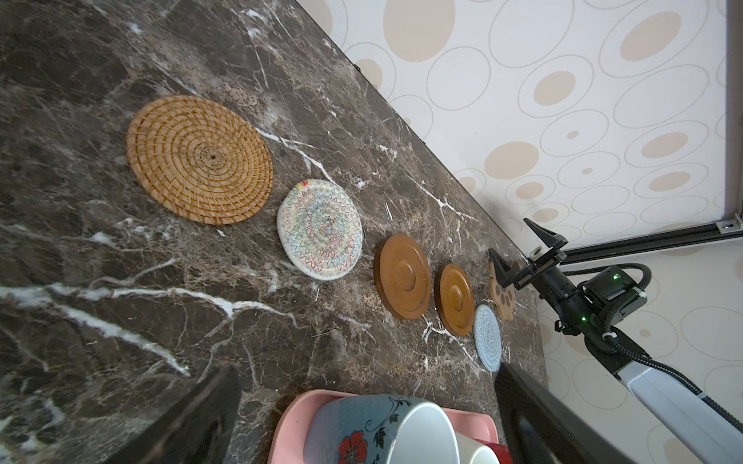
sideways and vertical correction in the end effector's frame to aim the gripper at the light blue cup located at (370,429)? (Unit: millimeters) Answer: In gripper coordinates, pointing the fingers straight at the light blue cup located at (370,429) calls for a shift of 2 millimeters right and 93 millimeters down.
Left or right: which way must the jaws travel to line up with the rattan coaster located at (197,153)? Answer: Looks like left.
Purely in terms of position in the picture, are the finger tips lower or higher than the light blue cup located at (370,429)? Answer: In the picture, the finger tips appear higher than the light blue cup located at (370,429).
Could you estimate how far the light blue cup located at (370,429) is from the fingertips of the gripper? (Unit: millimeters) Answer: About 100 millimeters from the light blue cup located at (370,429).
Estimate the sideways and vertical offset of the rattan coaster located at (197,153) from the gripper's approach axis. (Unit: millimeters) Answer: Aligning the claw with the rattan coaster located at (197,153) in the end effector's frame takes 137 millimeters left and 46 millimeters up.
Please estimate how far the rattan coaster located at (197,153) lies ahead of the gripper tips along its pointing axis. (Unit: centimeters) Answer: About 15.8 centimeters along the axis.
